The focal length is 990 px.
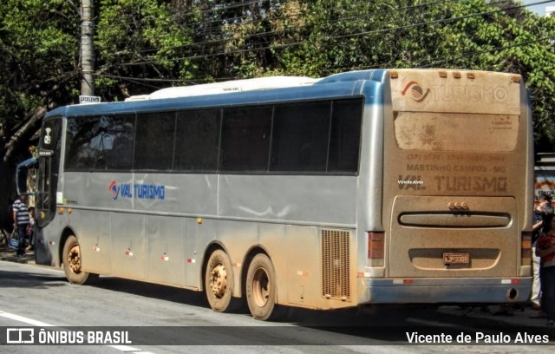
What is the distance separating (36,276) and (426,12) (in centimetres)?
1290

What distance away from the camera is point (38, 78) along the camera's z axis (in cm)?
3234

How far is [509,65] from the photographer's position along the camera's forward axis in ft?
107

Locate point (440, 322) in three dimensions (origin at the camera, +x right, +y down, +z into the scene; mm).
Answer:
(2478, 2202, 15039)

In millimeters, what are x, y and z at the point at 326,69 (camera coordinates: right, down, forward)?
(1408, -3078, 28516)

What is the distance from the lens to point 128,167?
715 inches

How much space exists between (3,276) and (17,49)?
34.6 feet

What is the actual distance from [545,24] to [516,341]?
23.9m

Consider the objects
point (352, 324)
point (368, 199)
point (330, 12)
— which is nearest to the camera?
point (368, 199)

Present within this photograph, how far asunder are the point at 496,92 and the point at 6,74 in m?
21.1

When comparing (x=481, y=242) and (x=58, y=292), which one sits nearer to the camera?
(x=481, y=242)

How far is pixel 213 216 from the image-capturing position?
1577 cm

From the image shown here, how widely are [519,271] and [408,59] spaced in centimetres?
1516

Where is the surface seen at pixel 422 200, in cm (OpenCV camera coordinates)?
(181, 30, 1240)

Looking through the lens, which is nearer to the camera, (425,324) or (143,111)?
(425,324)

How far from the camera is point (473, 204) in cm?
1259

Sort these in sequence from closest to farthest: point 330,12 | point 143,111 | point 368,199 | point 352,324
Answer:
point 368,199 < point 352,324 < point 143,111 < point 330,12

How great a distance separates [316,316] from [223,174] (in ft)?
8.78

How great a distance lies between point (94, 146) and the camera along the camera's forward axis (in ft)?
63.7

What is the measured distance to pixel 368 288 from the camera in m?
12.1

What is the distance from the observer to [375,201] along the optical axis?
12.2 meters

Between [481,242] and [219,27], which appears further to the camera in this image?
[219,27]

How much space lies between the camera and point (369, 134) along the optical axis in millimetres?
12305
